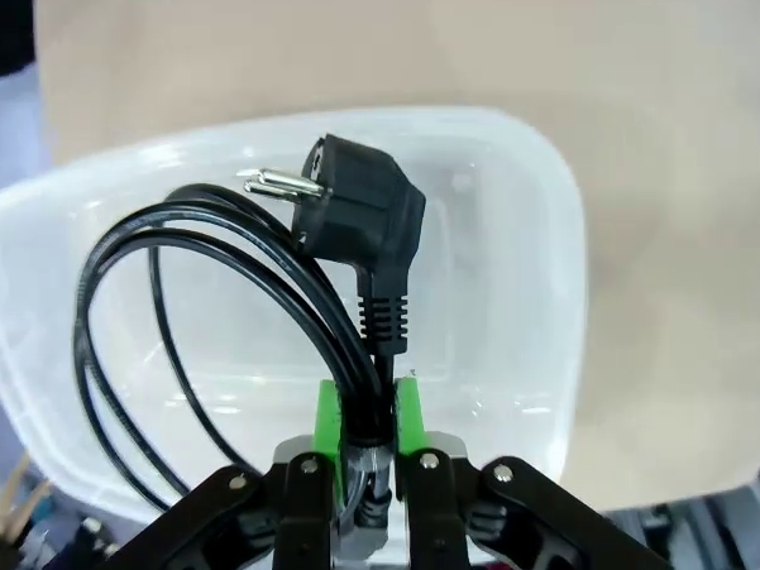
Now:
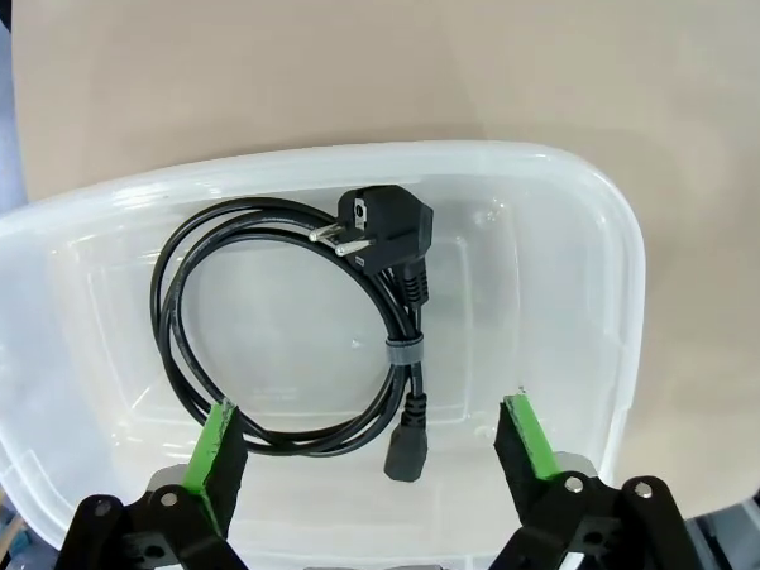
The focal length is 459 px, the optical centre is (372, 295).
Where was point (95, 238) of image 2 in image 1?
[109, 203]
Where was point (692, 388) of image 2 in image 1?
[680, 359]
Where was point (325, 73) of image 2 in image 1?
[313, 49]
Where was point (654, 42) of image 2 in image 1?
[634, 11]
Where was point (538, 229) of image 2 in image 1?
[516, 193]
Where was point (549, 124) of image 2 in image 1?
[525, 92]
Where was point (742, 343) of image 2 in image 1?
[734, 316]
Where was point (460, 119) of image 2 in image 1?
[439, 88]
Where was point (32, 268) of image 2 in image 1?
[51, 231]
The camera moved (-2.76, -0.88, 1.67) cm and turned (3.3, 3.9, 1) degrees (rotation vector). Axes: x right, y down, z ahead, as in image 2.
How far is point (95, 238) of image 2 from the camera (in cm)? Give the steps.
Same point in image 1: (109, 203)
Lens distortion: too large to triangulate
Depth: about 25.8 cm
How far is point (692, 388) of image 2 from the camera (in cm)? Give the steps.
Same point in image 1: (680, 359)
Lens distortion: too large to triangulate
Depth: about 26.8 cm
